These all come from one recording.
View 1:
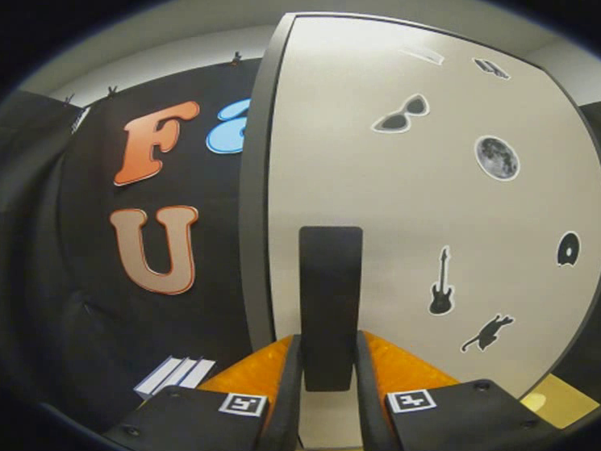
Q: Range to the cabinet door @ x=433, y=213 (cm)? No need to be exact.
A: 16
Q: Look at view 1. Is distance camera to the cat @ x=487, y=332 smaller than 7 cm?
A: No.
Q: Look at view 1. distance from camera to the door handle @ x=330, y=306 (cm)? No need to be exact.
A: 13
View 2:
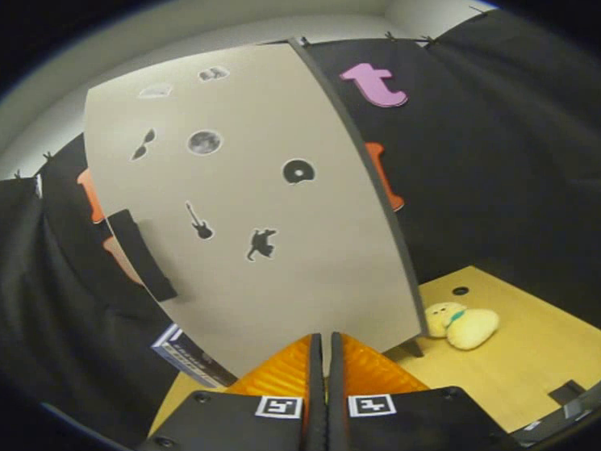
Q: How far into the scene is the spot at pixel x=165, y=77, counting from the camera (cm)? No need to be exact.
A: 27
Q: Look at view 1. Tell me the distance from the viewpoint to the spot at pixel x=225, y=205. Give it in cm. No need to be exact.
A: 64
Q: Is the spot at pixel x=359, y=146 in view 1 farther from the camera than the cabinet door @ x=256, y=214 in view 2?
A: No.
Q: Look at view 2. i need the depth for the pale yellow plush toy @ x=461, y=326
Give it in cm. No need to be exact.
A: 44
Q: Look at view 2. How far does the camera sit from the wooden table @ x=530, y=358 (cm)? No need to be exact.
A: 31
